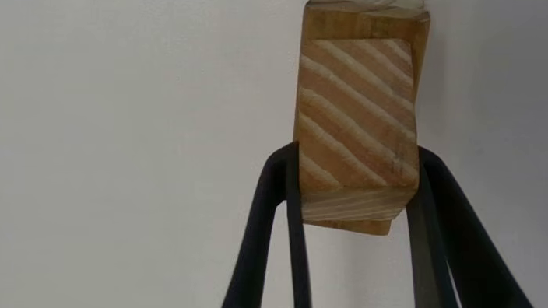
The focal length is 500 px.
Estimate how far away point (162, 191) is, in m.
0.20
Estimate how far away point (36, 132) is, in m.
0.20
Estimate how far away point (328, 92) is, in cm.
11.3
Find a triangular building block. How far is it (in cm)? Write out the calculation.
Location: (358, 121)
Edges: (296, 139), (415, 132)
Span in the image = √((415 - 296)² + (139 - 132)²) = 119 px
True span ≈ 2.6 cm
Depth = focal length · true span / span in the image = 500 · 2.6 / 119 = 10.9 cm
